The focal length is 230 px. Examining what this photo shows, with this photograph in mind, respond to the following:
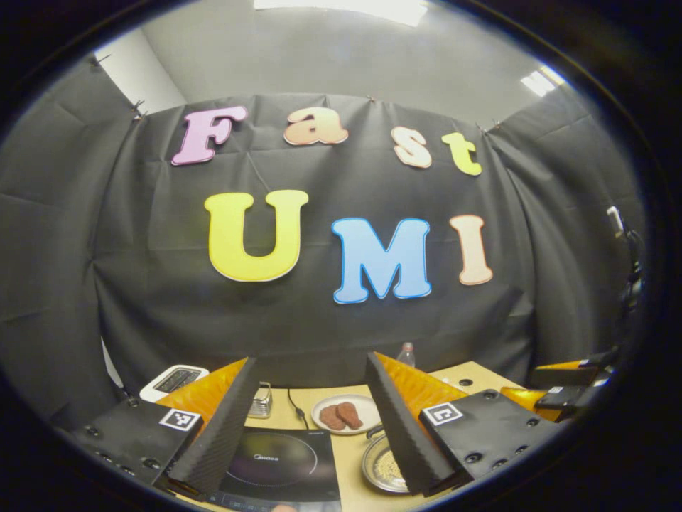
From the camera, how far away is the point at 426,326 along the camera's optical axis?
77.7 centimetres

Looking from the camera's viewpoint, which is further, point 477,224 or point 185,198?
point 477,224

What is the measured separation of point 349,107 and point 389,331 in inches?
44.58

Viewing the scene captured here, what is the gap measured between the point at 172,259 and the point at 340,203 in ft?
2.04

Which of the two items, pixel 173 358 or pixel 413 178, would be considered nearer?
pixel 173 358

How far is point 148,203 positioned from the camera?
59.9 centimetres

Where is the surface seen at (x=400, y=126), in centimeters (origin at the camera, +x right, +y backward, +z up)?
(31.9, -91.7, 70.5)

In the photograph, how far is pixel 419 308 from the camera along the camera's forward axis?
2.547 feet

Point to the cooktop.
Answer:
[275, 462]

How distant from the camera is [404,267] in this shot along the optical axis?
30.53 inches

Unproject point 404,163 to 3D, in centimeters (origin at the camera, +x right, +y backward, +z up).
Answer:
(28.1, -86.1, 43.8)

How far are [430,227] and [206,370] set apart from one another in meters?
0.92

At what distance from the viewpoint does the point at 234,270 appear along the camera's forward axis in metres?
0.66

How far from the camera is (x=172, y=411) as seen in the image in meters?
0.05

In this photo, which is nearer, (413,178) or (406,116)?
(413,178)

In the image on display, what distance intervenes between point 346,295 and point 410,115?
1.09m

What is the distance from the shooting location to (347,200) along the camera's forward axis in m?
0.78

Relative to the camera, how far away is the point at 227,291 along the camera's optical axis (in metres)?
0.65
